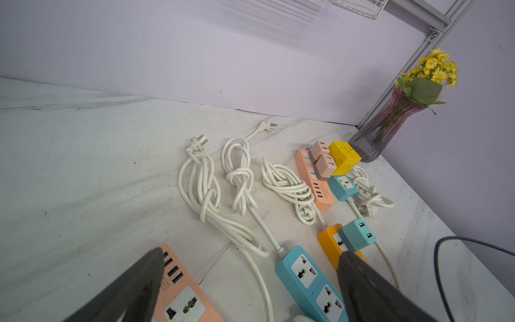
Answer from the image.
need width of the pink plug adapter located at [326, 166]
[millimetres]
The pink plug adapter located at [326, 166] has a width of 52 mm.
